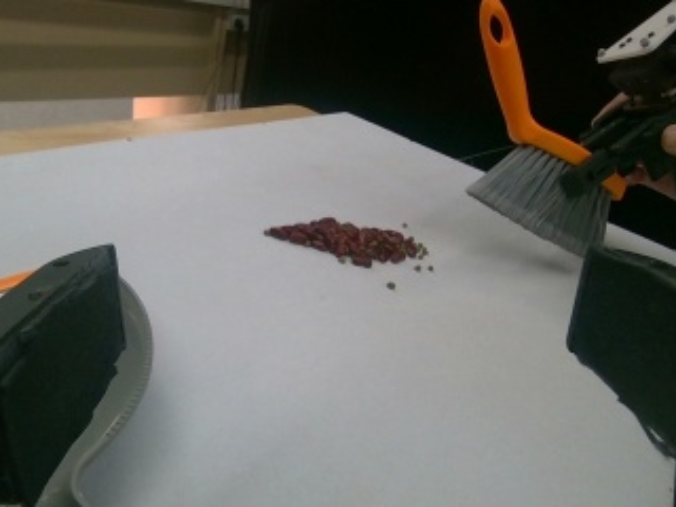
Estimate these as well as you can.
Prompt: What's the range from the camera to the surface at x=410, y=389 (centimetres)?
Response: 26.1cm

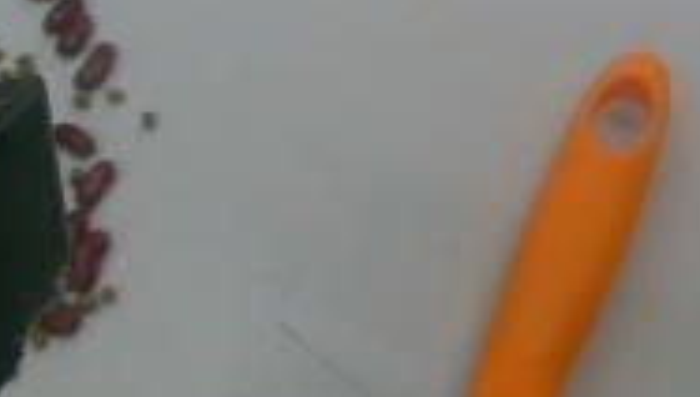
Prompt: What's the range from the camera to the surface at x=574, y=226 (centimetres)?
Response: 19.7cm

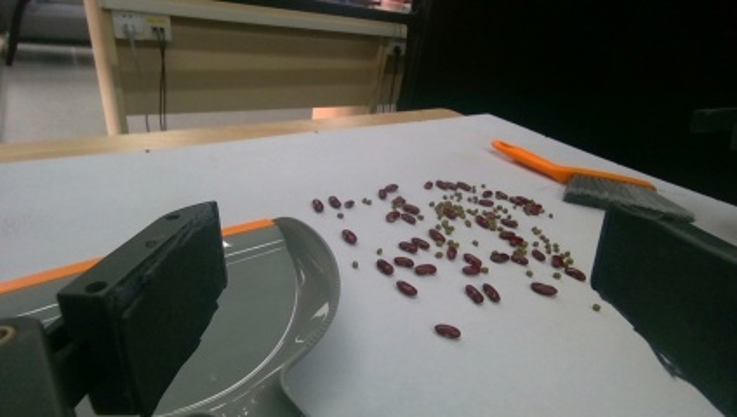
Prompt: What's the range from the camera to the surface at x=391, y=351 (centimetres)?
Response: 20.9cm

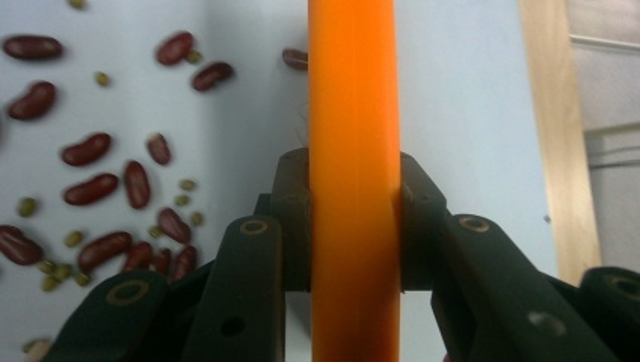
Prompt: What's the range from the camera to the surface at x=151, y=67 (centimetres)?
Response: 12.0cm

